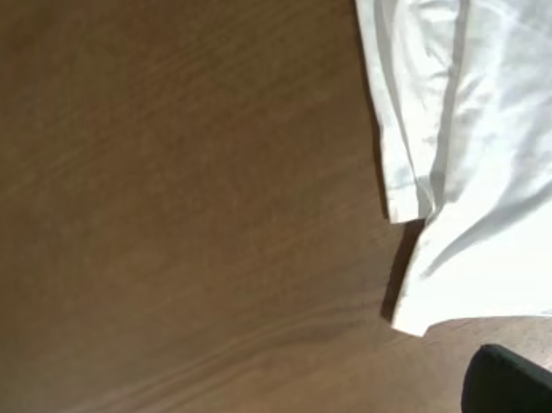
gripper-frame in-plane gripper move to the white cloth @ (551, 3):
right: 178 mm, up: 42 mm
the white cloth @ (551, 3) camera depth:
283 mm
